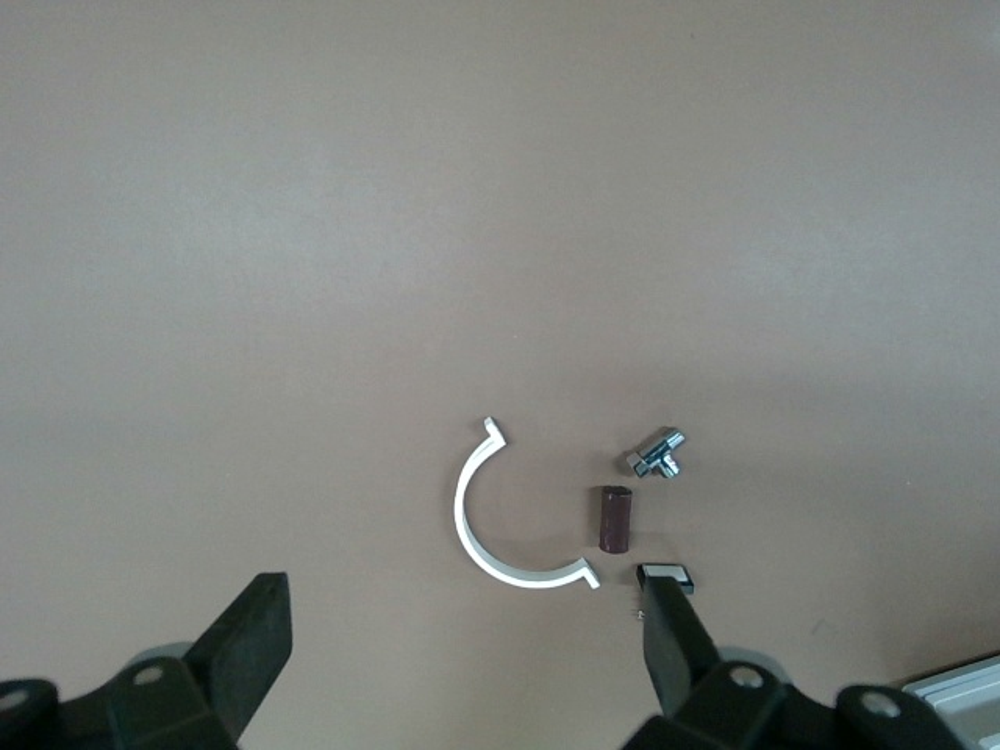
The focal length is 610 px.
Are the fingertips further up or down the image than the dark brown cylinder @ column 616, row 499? In the image, the fingertips appear further down.
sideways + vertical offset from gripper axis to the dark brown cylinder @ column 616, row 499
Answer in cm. It's 11.7 centimeters to the right and 8.8 centimeters down.
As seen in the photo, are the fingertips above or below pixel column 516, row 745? The fingertips appear above pixel column 516, row 745 in the photo.
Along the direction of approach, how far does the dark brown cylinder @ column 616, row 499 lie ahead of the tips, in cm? Something like 41.4 centimeters.
